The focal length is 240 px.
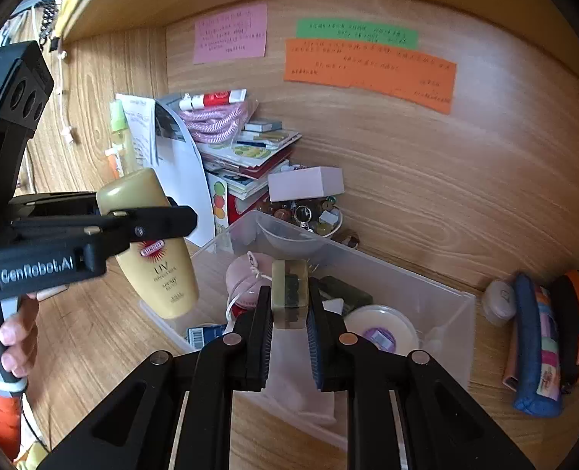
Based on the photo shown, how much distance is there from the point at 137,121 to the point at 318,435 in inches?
13.85

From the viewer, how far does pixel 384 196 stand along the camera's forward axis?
11.24 inches

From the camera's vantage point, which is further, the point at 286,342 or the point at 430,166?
the point at 430,166

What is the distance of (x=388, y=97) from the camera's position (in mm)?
215

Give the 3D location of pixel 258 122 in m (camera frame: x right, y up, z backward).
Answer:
(-0.039, 0.142, -0.272)

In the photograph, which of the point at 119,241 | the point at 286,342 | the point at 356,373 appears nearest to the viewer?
the point at 356,373

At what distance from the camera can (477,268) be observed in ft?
0.835

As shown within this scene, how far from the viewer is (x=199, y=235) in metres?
0.309

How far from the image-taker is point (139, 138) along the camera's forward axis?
21.2 cm

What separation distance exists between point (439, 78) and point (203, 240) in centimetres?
35.5

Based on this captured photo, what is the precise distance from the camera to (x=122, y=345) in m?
0.189

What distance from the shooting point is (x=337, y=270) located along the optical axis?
9.42 inches

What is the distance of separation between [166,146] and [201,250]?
0.147m

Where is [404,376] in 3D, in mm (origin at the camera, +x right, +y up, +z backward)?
(39, -47, -62)

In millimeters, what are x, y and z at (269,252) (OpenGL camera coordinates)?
(-25, -21, -288)

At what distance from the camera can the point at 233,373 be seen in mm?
66

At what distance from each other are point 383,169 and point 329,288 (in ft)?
0.524

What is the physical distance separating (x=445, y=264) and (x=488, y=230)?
0.083 metres

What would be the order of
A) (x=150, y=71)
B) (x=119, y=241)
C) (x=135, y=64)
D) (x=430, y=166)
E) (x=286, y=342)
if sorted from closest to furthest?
(x=119, y=241)
(x=286, y=342)
(x=430, y=166)
(x=135, y=64)
(x=150, y=71)

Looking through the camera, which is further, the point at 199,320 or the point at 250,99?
the point at 250,99

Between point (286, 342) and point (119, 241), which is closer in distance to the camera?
point (119, 241)

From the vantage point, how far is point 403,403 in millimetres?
57

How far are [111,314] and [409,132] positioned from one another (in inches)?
16.29
